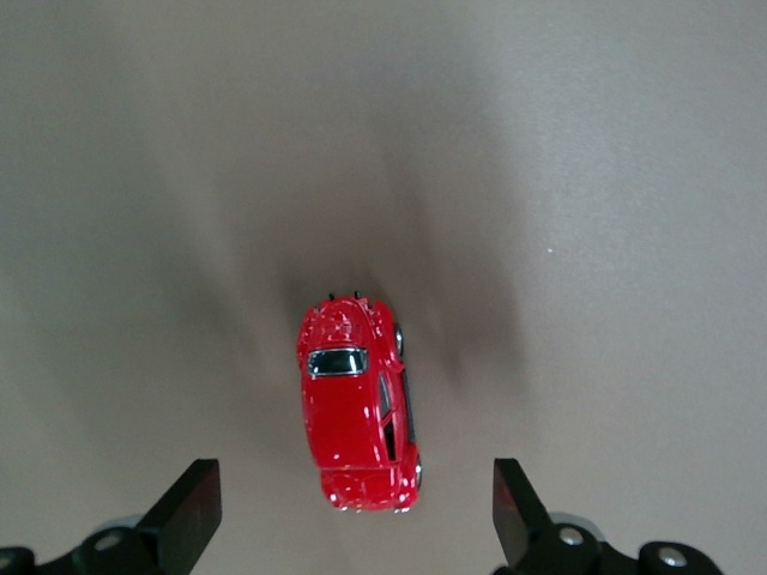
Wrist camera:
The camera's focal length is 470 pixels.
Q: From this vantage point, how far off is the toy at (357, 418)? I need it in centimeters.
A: 17.1 centimeters
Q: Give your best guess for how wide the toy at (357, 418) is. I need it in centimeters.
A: 4.2 centimeters
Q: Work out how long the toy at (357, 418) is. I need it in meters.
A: 0.086 meters
